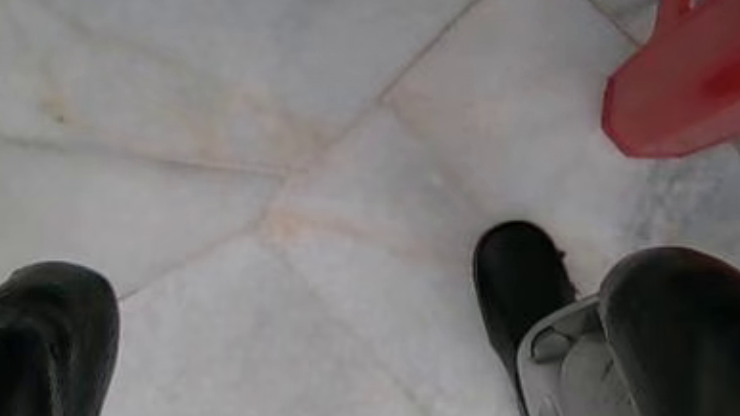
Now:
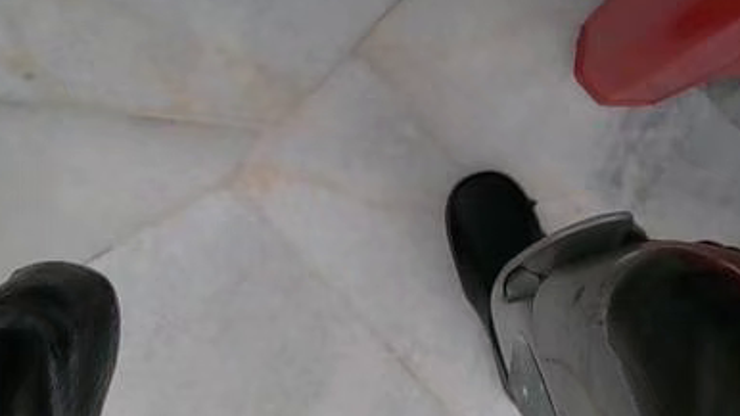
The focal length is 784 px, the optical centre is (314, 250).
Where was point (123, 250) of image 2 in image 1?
[148, 292]
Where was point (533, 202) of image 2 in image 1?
[562, 253]
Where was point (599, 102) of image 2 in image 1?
[626, 154]
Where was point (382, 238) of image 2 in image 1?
[406, 286]
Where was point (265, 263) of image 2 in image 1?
[289, 308]
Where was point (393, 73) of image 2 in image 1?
[420, 122]
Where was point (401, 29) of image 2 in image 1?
[428, 78]
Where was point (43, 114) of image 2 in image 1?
[73, 156]
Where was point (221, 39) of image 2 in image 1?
[249, 86]
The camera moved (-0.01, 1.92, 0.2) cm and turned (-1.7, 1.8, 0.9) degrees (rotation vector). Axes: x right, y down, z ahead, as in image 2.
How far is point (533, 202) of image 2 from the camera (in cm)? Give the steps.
In image 1: (562, 253)
Lens distortion: small
With the camera's turn undone = (562, 253) rotated by (1.7, -1.8, -0.9) degrees = (535, 226)
Disparity in y = 226 - 202 = 24 px
Pixels from centre = 226 - 250 = -24 px
Depth = (focal length * move down - pixels from centre * move ahead) / disparity = (784 * 1.92 - (-24) * 0.2) / 24 = (1505.28 - (-4.8)) / 24 = 1510.08 / 24 = 62.9 cm
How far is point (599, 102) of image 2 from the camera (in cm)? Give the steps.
In image 1: (626, 154)
Lens distortion: small
With the camera's turn undone = (626, 154) rotated by (1.7, -1.8, -0.9) degrees = (597, 127)
Disparity in y = 127 - 102 = 25 px
Pixels from centre = 127 - 250 = -123 px
Depth = (focal length * move down - pixels from centre * move ahead) / disparity = (784 * 1.92 - (-123) * 0.2) / 25 = (1505.28 - (-24.6)) / 25 = 1529.88 / 25 = 61.2 cm
